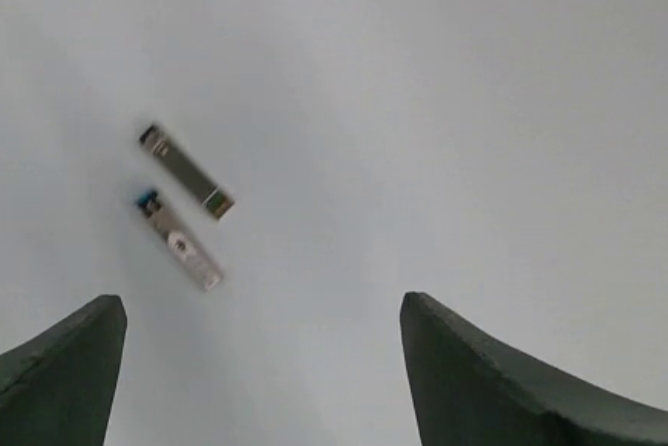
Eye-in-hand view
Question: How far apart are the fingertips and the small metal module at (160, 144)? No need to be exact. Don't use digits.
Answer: eighteen centimetres

